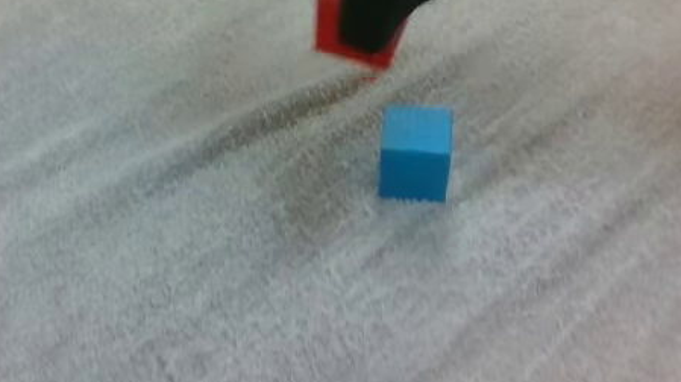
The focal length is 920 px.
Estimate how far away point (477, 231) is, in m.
0.501
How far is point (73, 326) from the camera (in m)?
0.464
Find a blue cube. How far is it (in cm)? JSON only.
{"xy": [416, 134], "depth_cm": 51.7}
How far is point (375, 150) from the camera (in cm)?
55.2
